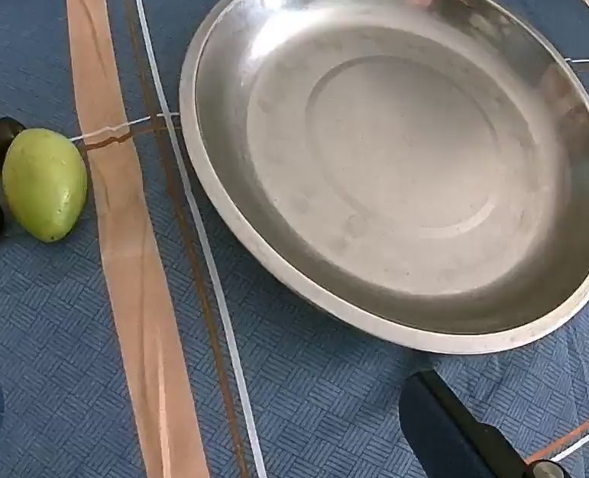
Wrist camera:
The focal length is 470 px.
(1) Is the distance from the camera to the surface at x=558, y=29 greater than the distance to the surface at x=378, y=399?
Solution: yes
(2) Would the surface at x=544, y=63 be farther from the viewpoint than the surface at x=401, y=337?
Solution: yes
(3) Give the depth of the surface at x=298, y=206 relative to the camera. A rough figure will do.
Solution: 22 centimeters
